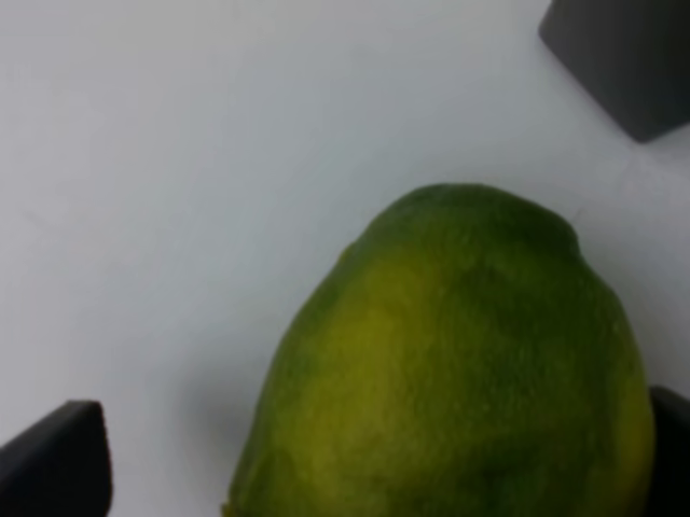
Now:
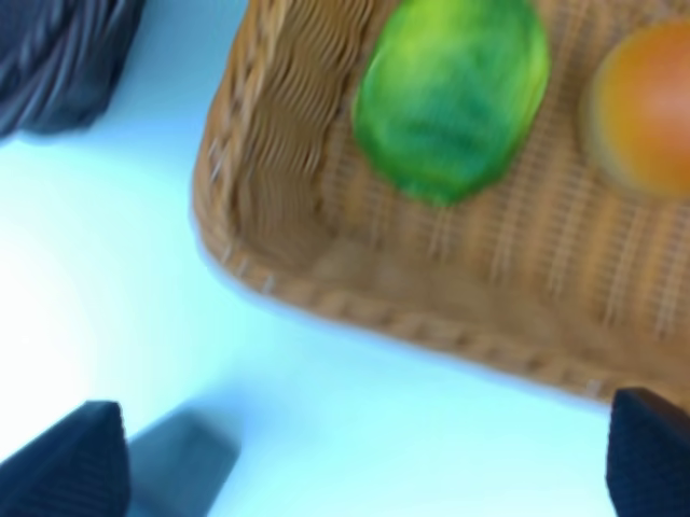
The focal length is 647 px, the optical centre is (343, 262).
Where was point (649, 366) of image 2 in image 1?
out of view
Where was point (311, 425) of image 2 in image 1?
out of view
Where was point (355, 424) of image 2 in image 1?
out of view
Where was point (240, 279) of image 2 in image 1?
out of view
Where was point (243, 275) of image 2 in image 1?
out of view
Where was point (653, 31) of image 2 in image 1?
out of view
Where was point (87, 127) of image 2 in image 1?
out of view
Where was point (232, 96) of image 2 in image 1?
out of view
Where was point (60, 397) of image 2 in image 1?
out of view
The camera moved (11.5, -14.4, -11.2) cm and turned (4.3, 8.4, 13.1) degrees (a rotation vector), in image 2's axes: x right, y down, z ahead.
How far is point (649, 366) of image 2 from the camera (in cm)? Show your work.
Match in image 1: out of view, so can't triangulate
Depth: about 22.9 cm
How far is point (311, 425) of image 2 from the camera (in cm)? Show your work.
Match in image 1: out of view, so can't triangulate
Depth: about 27.5 cm
